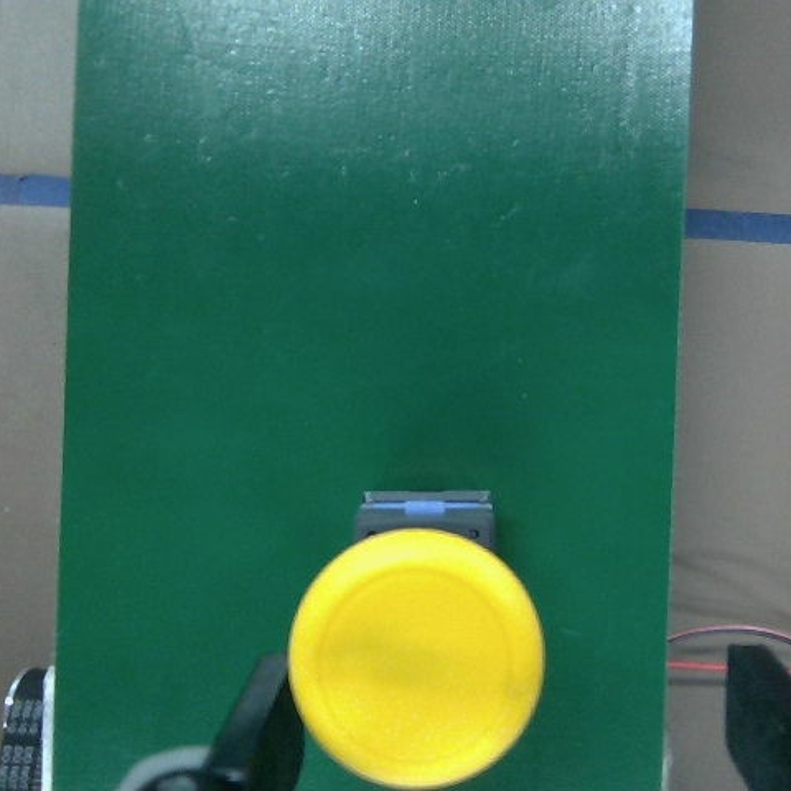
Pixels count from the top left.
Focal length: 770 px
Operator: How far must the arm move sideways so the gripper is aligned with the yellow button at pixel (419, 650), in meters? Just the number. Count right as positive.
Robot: -0.017
